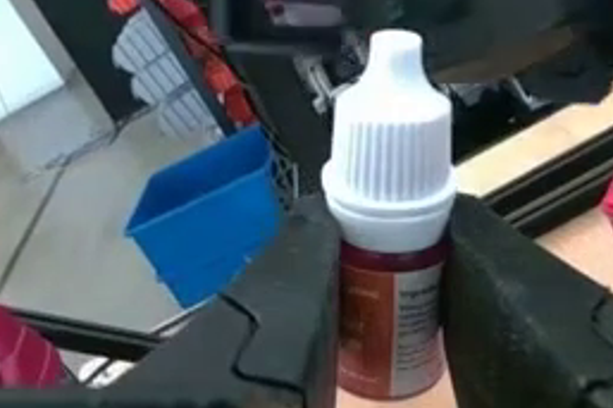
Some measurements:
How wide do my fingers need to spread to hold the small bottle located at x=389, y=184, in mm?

15 mm

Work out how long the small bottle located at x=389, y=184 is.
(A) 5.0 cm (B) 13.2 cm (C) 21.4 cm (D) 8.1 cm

A

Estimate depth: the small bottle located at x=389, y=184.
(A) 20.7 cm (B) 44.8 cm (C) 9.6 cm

C

